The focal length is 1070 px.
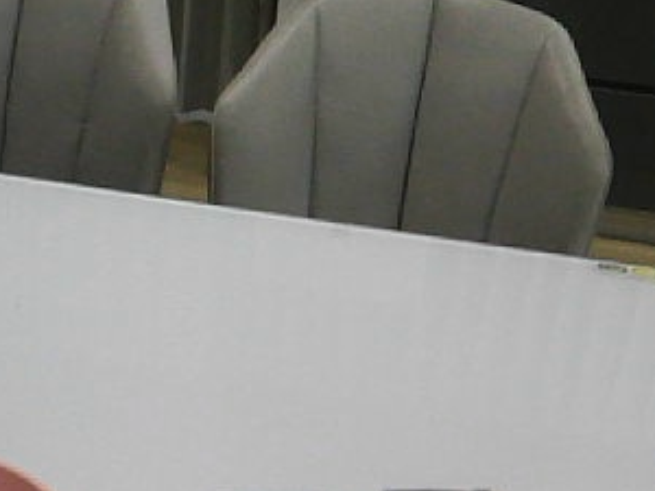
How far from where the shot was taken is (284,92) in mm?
1253

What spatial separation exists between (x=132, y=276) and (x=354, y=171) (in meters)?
0.573

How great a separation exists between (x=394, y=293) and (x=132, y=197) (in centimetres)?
26.1

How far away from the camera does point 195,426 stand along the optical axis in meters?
0.579

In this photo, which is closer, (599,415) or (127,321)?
(599,415)

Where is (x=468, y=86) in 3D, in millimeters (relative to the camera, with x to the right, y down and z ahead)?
(166, -187, 1274)

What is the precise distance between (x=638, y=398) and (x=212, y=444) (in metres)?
0.280

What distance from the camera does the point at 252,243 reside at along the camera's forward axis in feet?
2.792

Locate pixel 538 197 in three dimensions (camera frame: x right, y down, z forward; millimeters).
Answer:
(238, -54, 1217)

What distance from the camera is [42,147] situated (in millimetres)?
1355

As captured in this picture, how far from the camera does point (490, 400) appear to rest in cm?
64.9

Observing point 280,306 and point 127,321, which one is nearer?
point 127,321

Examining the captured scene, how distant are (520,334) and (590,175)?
477mm

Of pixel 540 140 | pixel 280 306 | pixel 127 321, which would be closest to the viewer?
pixel 127 321

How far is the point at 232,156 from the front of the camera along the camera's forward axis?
4.019ft

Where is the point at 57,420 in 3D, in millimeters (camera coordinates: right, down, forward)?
(-143, 93, 570)

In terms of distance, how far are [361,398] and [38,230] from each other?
0.323 metres

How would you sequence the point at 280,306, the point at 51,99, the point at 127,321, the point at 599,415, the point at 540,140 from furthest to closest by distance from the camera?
1. the point at 51,99
2. the point at 540,140
3. the point at 280,306
4. the point at 127,321
5. the point at 599,415

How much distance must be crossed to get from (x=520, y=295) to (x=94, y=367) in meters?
0.338

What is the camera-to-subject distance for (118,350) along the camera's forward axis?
0.654 m

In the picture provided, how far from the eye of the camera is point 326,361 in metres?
0.674

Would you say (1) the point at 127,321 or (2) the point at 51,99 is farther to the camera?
(2) the point at 51,99

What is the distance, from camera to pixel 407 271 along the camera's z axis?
833 millimetres
